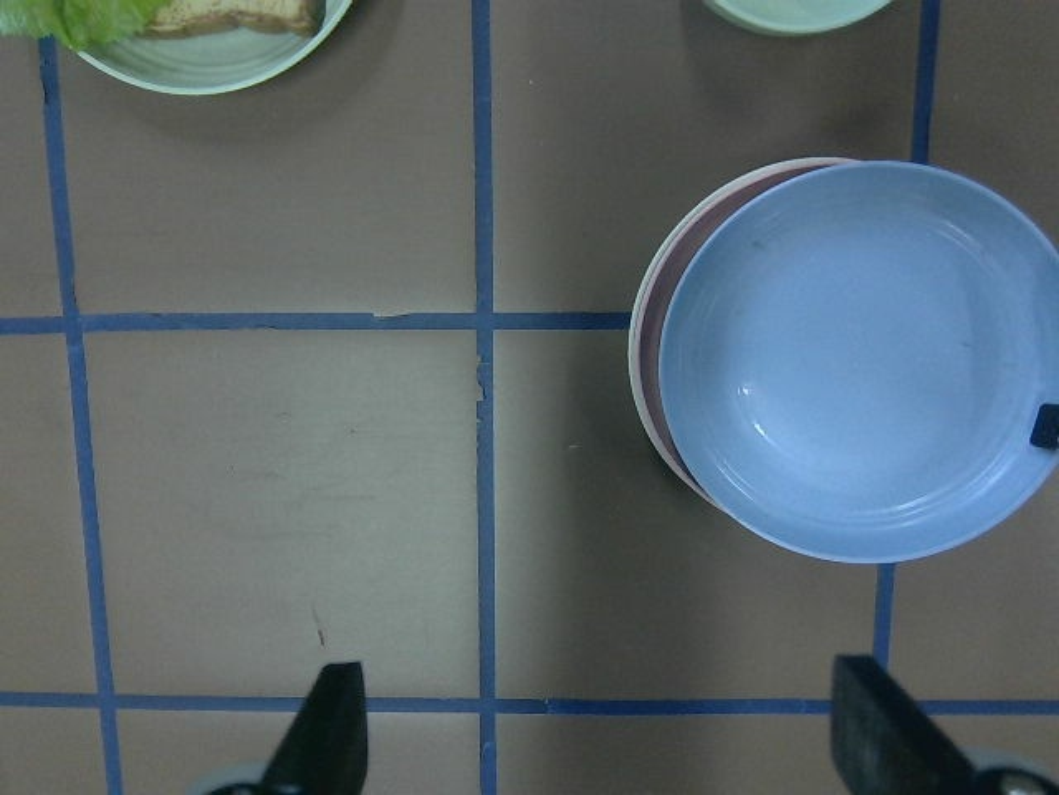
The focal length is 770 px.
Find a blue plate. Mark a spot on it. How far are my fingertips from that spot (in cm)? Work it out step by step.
Where the fingertips would meet: at (593, 675), depth ≈ 16.0 cm
Blue plate: at (857, 371), depth ≈ 41.0 cm
Ahead = object depth − fingertip depth = 41.0 − 16.0 = 25.0 cm
Right of the fingertips ≈ 16.0 cm
Down from the fingertips ≈ -7.1 cm
Total distance = √(ahead² + right² + down²) = √(25.0² + 16.0² + (-7.1)²) = 30.5 cm
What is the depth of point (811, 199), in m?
0.382
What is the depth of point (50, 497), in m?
0.467
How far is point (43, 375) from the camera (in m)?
0.455
